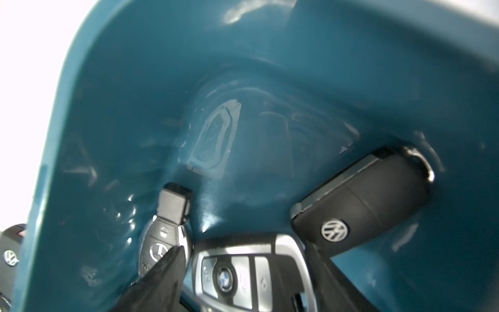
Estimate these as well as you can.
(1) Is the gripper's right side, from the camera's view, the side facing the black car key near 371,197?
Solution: yes
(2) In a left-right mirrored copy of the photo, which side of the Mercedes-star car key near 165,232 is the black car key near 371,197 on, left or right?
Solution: left
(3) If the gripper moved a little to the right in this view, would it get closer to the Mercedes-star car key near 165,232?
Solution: no
